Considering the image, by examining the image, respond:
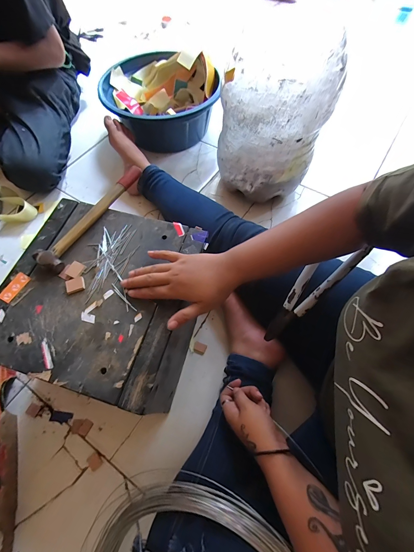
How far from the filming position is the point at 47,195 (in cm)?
73.8

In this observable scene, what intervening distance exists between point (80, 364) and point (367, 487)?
0.320m

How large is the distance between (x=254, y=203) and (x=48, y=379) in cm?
60.0

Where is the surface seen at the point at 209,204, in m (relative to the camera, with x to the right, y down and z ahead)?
(0.006, -0.170, 0.616)

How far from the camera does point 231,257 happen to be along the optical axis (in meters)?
0.343

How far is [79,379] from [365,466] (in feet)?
1.015

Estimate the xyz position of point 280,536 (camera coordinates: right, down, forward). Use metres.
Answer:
(0.083, 0.294, 0.291)

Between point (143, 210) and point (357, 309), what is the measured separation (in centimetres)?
60.9

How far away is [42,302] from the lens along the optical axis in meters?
0.373

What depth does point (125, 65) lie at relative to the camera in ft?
2.666

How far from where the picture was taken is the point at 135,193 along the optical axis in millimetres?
726

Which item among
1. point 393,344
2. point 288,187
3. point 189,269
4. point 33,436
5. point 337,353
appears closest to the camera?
point 393,344

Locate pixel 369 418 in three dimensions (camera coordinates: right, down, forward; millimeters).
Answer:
(130, 114, 206)

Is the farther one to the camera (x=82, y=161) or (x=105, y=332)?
(x=82, y=161)

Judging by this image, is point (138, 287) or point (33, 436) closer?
point (138, 287)

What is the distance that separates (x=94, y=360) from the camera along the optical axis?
33.7 cm

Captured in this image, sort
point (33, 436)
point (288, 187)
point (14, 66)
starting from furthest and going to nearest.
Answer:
point (14, 66)
point (288, 187)
point (33, 436)

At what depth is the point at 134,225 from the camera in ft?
1.424

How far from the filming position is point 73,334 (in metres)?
0.353

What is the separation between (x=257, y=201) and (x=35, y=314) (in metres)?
0.566

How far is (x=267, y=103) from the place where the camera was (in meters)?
0.471

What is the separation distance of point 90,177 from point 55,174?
90 millimetres
